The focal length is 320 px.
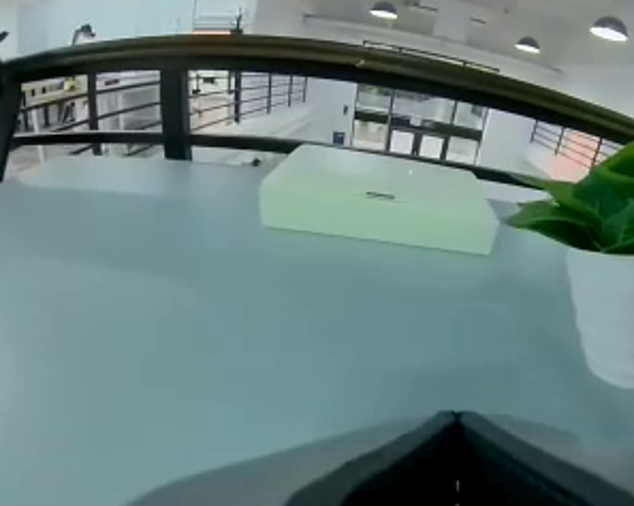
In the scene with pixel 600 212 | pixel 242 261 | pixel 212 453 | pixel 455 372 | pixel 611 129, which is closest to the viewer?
pixel 600 212

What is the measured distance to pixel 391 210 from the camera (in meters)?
0.414

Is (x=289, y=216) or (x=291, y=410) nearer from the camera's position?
(x=291, y=410)

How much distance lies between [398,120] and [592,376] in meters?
7.786

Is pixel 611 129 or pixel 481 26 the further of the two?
pixel 481 26

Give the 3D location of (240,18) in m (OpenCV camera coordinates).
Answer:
(-1.360, -3.363, 4.402)

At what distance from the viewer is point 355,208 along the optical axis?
42.5 cm

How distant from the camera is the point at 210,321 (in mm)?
309

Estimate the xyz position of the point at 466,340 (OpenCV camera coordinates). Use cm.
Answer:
(13.5, 8.5, 27.3)

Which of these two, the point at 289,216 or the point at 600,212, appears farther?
the point at 289,216

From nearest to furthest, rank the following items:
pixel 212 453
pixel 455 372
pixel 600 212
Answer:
1. pixel 600 212
2. pixel 212 453
3. pixel 455 372

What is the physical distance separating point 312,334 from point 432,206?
0.230 metres

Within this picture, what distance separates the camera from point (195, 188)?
58.5 centimetres

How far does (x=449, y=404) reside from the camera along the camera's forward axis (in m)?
0.217

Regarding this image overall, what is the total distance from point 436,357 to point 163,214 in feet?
1.403

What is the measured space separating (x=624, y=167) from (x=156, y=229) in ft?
1.656

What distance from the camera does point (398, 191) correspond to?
1.433ft

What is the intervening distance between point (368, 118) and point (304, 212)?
7.514 metres

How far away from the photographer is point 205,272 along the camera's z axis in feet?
1.230

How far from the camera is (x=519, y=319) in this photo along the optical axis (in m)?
0.292

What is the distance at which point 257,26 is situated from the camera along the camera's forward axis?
15.135ft

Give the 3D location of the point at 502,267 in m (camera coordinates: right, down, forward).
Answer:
(0.245, 0.021, 0.381)

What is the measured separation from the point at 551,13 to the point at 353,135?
5016 millimetres
